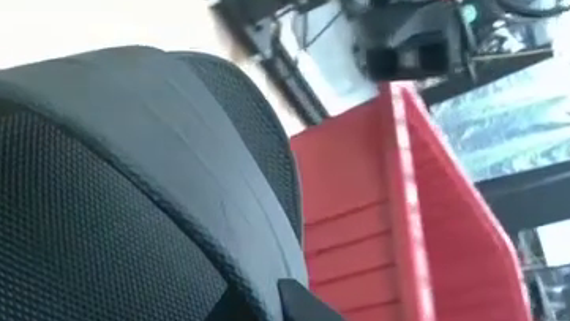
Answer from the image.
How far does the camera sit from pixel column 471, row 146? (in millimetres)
3277 millimetres

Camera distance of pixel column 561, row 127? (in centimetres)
310.9 centimetres

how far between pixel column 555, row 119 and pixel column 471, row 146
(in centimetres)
44.4 centimetres

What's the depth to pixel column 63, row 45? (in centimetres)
42.3 centimetres

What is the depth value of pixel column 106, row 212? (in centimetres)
15.6 centimetres

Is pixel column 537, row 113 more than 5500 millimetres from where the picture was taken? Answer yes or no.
no

